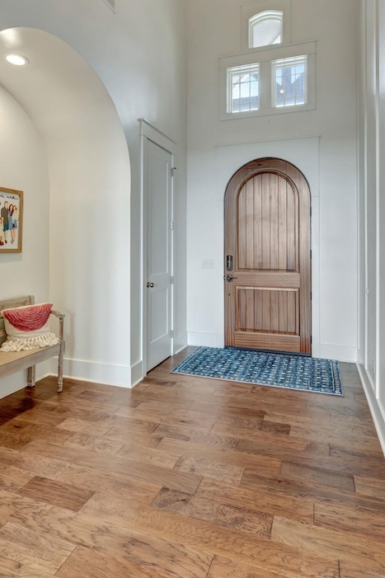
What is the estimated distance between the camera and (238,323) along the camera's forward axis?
498cm

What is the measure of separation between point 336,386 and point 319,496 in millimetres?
1733

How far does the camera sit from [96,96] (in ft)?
9.93

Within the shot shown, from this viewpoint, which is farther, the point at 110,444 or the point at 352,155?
the point at 352,155

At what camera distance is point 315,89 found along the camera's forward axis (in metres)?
4.36

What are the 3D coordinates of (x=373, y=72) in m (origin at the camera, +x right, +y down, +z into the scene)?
(1.45, -1.73, 2.81)

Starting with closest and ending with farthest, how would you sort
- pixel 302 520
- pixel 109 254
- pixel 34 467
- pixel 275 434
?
pixel 302 520
pixel 34 467
pixel 275 434
pixel 109 254

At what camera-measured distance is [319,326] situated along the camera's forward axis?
460cm

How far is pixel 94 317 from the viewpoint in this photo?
3.71 metres

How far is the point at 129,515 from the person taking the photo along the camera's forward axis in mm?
1999

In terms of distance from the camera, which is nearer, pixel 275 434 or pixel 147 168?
pixel 275 434

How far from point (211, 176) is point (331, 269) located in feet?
6.36

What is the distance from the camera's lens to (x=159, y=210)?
4106mm

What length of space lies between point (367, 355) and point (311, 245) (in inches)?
58.9

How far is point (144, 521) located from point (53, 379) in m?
2.26

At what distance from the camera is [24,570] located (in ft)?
5.49

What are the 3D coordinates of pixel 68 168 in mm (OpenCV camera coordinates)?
(-1236, -1212, 3575)

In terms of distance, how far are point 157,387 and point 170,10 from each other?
440cm

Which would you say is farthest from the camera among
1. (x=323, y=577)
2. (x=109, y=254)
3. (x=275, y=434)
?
(x=109, y=254)

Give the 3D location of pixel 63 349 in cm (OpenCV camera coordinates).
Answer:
(-121, 55, 355)

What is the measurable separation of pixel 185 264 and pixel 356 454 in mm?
3102

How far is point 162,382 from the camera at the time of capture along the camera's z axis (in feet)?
12.5

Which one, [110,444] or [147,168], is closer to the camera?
[110,444]
